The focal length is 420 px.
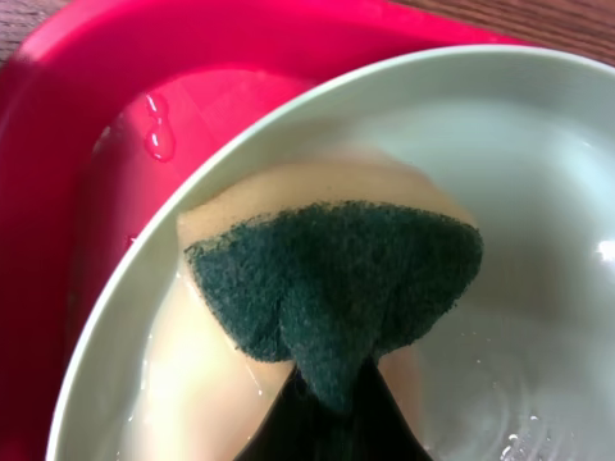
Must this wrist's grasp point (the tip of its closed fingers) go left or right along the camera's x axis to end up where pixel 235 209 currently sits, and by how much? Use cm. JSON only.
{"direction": "left", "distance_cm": 1.9}

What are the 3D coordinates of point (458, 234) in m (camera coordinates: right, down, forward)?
(0.028, 0.001, 0.074)

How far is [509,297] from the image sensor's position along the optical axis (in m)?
0.106

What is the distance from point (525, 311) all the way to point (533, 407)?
30 millimetres

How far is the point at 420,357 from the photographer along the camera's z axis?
10.5 cm

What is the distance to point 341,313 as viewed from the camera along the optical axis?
7.2 cm

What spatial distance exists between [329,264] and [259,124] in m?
0.032

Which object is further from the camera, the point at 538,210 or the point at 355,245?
the point at 538,210

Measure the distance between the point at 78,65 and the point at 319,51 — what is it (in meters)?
0.046

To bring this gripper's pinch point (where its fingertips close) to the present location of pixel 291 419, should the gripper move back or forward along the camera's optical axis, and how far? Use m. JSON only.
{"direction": "back", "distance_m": 0.029}

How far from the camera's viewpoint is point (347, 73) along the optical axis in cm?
8.5

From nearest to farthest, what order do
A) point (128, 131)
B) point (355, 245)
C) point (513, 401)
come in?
point (355, 245) < point (128, 131) < point (513, 401)

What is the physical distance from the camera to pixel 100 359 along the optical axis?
0.090 meters

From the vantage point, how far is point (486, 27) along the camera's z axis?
0.341 ft

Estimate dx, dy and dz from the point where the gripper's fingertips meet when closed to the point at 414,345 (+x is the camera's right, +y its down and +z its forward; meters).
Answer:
(0.021, -0.005, 0.009)

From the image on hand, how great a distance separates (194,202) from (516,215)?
7.7cm

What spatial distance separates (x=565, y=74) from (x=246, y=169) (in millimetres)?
70

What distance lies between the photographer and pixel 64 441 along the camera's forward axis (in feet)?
0.294

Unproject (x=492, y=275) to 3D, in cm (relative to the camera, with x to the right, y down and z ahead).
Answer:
(4.8, 1.2, 10.5)

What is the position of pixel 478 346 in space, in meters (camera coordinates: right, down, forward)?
(0.046, 0.031, 0.107)

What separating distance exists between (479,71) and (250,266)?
2.40 inches

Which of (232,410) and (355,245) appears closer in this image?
(355,245)

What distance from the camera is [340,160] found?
90 mm

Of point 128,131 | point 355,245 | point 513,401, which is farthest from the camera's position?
point 513,401

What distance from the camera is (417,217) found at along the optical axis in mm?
72

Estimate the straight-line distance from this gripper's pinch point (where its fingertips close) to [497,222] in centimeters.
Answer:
5.6

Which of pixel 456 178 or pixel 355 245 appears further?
pixel 456 178
